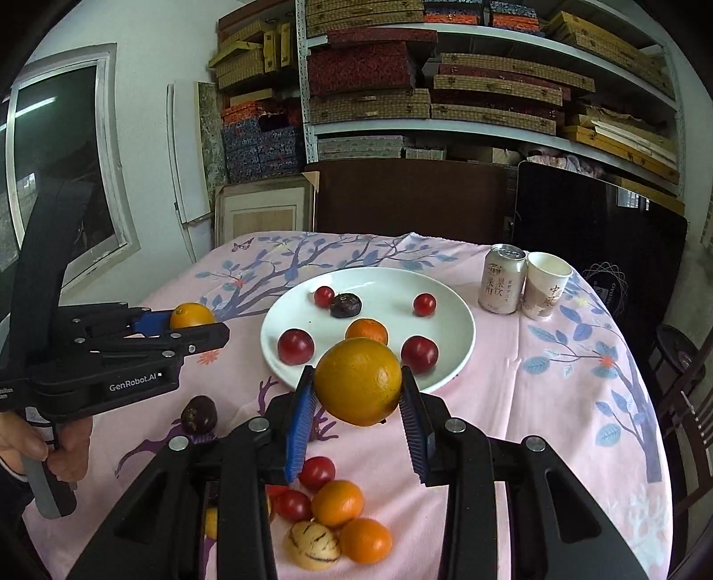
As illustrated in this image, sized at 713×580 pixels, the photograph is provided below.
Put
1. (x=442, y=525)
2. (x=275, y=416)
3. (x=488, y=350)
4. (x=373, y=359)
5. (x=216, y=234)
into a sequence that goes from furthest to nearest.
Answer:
(x=216, y=234) → (x=488, y=350) → (x=442, y=525) → (x=373, y=359) → (x=275, y=416)

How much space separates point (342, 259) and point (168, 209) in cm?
119.0

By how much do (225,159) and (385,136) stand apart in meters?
0.97

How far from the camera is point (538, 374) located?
10.21 inches

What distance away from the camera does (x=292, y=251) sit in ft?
1.89

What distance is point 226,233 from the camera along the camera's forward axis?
1.36 metres

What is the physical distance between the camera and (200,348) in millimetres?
152

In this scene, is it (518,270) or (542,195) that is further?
(542,195)

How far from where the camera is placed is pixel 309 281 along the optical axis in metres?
0.40

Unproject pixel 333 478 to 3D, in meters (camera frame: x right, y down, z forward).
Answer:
(-0.019, 0.136, 0.184)

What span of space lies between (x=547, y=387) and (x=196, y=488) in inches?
12.57

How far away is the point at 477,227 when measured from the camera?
101.8 cm

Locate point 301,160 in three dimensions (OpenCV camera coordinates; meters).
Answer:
(-0.285, -0.716, 1.222)

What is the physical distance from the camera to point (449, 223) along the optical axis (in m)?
1.05

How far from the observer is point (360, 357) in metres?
0.10

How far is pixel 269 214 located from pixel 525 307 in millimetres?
1206

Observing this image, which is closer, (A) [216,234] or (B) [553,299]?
(B) [553,299]
